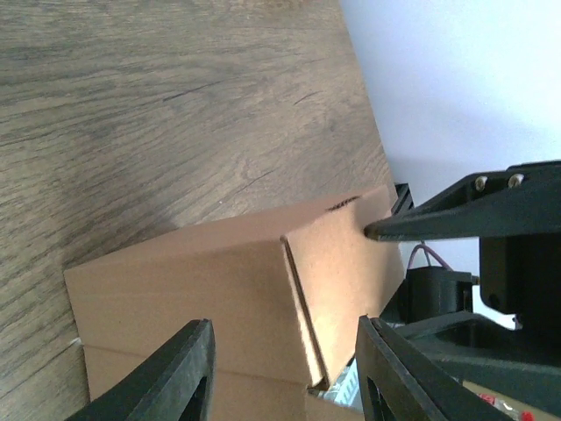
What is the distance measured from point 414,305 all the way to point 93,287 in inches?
14.40

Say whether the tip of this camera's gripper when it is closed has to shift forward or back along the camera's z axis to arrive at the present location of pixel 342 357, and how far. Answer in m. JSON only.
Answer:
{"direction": "forward", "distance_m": 0.034}

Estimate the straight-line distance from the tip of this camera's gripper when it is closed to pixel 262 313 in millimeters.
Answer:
27

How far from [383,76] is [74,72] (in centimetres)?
54.4

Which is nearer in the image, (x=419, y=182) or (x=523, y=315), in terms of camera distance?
(x=523, y=315)

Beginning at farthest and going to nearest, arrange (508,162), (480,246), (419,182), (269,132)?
(419,182) > (508,162) > (269,132) > (480,246)

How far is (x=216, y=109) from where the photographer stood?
0.33 metres

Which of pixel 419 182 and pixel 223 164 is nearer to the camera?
pixel 223 164

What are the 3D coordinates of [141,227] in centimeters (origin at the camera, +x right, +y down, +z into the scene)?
(-10.9, 1.1, 26.2)

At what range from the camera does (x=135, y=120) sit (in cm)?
26.7

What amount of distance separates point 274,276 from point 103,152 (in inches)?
7.58

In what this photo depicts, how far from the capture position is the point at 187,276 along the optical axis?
0.14 metres

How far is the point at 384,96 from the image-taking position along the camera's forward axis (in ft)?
2.14

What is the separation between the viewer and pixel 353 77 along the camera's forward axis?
0.58 meters

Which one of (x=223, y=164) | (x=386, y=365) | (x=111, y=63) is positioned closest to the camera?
(x=386, y=365)

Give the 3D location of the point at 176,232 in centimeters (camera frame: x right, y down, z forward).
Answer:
(-7.9, 1.4, 25.3)

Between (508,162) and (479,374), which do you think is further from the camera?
(508,162)

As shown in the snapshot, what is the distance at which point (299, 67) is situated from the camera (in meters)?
0.45

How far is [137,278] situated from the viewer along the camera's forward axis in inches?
6.33

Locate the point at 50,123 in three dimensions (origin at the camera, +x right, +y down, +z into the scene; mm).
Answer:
(-152, -59, 220)

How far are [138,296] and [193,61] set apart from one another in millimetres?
237

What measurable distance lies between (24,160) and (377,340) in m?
0.23

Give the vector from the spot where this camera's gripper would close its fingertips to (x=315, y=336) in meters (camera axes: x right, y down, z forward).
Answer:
(0.010, 0.006, 0.020)

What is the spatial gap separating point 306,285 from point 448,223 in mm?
59

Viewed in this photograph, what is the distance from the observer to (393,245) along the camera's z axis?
17.9 centimetres

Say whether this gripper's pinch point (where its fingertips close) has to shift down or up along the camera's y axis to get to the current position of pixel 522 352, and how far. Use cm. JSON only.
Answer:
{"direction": "down", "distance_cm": 2.1}

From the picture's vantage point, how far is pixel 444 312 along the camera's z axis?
402 mm
